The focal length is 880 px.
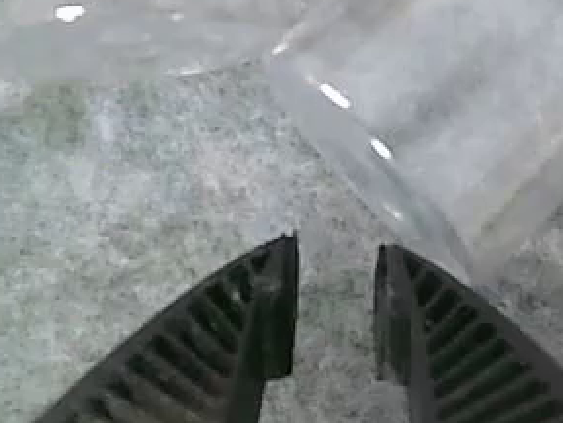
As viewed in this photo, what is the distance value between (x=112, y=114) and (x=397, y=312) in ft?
0.18

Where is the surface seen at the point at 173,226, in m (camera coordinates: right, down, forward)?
(-0.016, 0.002, 0.139)

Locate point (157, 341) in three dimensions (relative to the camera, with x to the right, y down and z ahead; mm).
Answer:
(-15, 15, 111)

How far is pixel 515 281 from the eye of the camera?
137mm

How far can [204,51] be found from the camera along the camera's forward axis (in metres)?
0.14

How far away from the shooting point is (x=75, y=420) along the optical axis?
0.10 metres

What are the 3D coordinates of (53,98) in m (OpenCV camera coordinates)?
(-0.035, -0.017, 0.140)

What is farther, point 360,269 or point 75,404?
point 360,269

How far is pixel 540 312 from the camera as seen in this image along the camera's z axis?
13.7cm

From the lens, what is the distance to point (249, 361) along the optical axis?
4.40 inches

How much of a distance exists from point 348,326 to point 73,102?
5.5cm

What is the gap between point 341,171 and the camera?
0.14 meters

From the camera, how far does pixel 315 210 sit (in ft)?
0.45

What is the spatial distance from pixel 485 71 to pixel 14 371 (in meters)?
0.09

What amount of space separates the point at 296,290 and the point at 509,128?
42mm

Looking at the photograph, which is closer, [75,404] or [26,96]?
[75,404]

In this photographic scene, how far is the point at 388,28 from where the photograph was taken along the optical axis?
136mm

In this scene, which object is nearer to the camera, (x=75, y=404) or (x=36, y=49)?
(x=75, y=404)

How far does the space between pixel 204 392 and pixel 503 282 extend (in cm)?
5.5

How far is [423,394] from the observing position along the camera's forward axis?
0.10 m

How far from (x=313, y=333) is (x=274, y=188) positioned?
0.076 ft
